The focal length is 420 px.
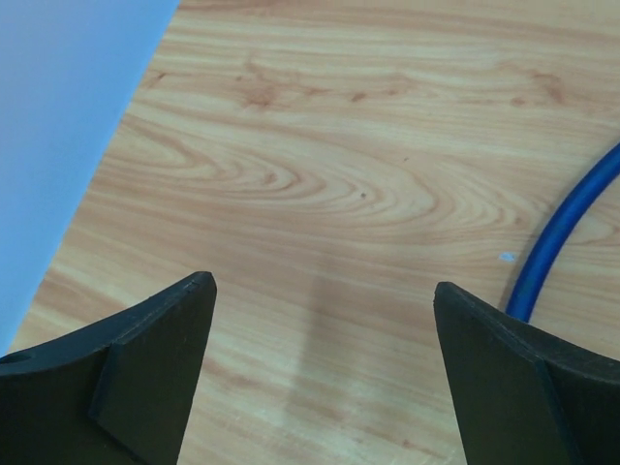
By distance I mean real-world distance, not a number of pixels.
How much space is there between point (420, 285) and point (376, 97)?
124 millimetres

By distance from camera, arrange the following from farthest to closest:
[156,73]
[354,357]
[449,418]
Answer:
[156,73] → [354,357] → [449,418]

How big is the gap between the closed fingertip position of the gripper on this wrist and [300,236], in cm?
10.3

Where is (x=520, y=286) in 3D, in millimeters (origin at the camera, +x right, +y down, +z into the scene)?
(104, 26, 201)

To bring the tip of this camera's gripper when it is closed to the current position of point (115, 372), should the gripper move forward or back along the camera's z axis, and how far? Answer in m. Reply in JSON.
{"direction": "back", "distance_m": 0.066}

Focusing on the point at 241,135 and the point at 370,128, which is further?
the point at 241,135

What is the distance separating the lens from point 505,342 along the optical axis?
0.090m

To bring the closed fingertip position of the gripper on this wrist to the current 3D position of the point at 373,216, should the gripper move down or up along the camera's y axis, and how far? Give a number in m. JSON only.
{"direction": "up", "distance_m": 0.029}

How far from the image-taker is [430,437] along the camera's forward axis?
0.649ft

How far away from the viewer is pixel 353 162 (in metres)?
0.257

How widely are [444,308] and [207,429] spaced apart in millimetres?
160

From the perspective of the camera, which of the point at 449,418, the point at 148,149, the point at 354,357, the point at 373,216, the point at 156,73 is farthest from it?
the point at 156,73

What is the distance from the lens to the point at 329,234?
0.806 feet

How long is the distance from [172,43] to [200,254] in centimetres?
18.1

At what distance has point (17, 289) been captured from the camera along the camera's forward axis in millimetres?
300

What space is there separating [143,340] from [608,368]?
0.094 m

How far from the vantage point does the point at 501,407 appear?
92 millimetres

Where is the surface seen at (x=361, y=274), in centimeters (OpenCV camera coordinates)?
(2.9, 2.4, 23.3)

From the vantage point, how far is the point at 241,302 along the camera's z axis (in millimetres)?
248

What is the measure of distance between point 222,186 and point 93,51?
16.3 cm

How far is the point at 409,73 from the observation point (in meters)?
0.265

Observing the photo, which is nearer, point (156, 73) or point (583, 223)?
point (583, 223)

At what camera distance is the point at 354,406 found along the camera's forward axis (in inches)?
8.35

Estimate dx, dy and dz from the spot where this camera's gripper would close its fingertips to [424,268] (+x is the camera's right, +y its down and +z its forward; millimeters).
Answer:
(57, 0, 75)

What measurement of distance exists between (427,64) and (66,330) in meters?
0.290

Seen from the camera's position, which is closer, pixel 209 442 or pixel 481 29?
pixel 209 442

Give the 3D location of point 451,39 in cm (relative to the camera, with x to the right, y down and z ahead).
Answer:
(9.1, -12.4, 26.5)
